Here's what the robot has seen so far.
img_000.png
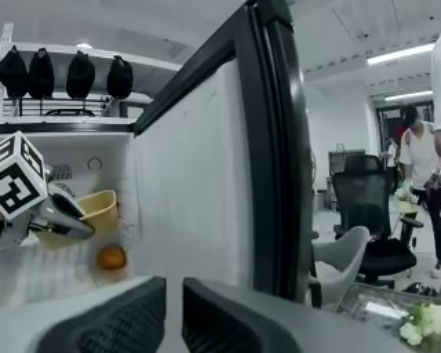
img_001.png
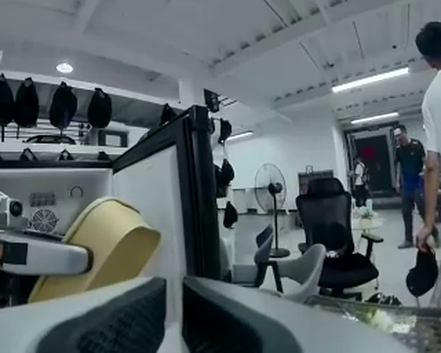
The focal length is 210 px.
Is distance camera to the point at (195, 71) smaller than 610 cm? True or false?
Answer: true
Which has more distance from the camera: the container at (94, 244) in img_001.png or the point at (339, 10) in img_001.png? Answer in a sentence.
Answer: I'd go with the point at (339, 10) in img_001.png.
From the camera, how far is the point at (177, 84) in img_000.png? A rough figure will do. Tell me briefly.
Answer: Roughly 24 cm from the viewpoint.
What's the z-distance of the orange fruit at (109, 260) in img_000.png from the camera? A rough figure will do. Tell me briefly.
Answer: Somewhere near 57 cm.
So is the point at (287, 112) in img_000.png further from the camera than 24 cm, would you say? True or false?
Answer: false
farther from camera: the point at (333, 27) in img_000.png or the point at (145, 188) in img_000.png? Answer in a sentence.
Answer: The point at (333, 27) in img_000.png is farther.
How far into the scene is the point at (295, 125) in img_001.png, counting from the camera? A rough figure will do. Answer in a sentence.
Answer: It's about 501 cm away.
